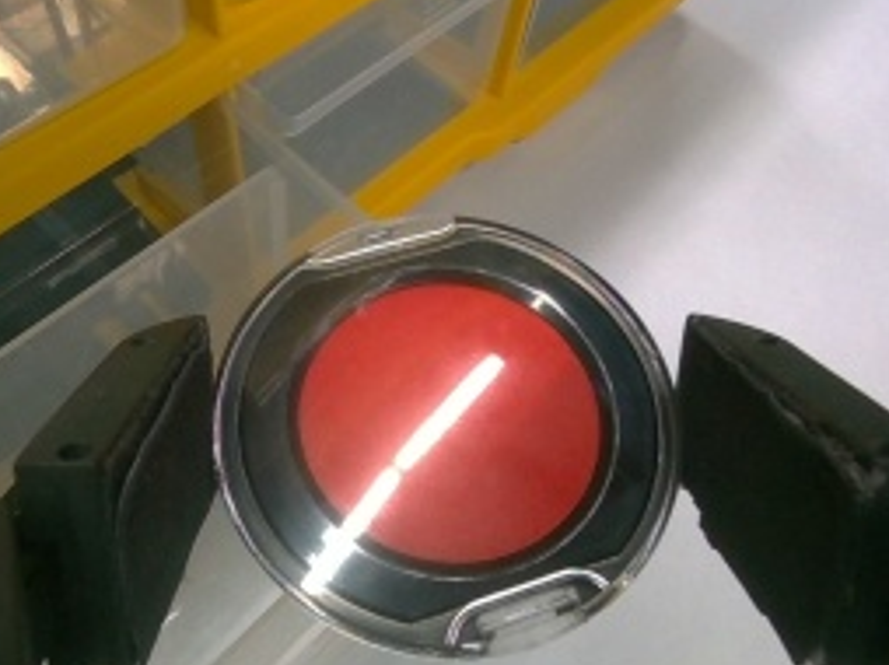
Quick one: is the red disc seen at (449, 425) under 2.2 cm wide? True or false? False
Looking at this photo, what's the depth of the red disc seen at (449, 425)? ~88 mm
